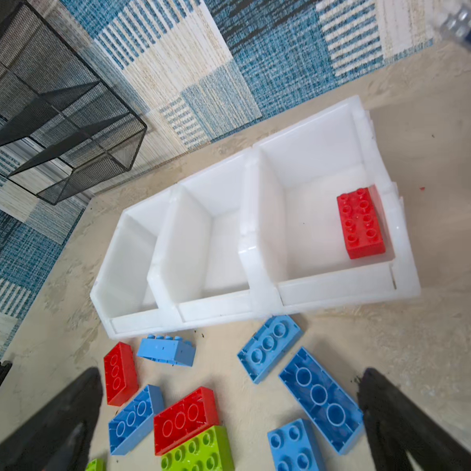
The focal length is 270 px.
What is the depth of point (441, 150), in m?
0.270
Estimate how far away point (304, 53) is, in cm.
42.3
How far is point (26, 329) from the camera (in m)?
0.598
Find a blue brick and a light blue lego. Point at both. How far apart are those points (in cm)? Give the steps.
Blue brick: pixel (130, 427), depth ≈ 29.0 cm
Light blue lego: pixel (171, 350), depth ≈ 29.2 cm
Offset in the image plane ≈ 9.0 cm
Depth offset = 29.2 - 29.0 = 0.2 cm
Straight-line distance = √(offset in the image plane² + depth offset²) = √(9.0² + 0.2²) = 9.0 cm
